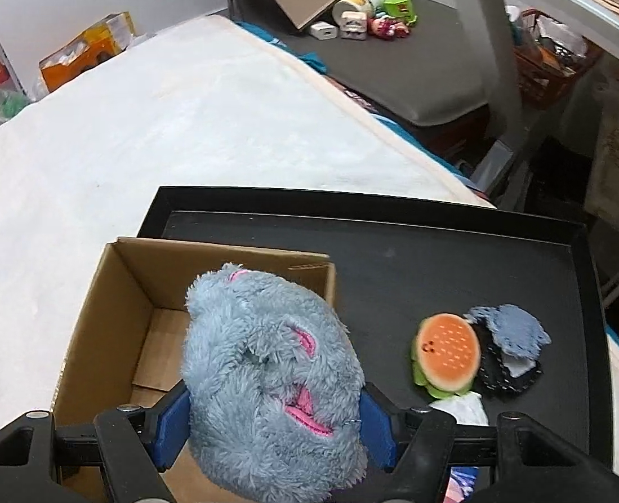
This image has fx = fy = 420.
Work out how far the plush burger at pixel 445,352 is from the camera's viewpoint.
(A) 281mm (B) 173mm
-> A
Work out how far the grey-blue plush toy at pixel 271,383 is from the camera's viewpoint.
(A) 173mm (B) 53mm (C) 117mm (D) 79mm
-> C
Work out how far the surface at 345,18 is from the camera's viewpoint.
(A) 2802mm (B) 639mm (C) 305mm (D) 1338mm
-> B
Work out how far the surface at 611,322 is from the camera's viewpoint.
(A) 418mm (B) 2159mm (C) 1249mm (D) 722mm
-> D
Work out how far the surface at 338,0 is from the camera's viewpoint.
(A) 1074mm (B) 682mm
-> B
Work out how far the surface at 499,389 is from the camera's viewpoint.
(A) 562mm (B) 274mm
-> B
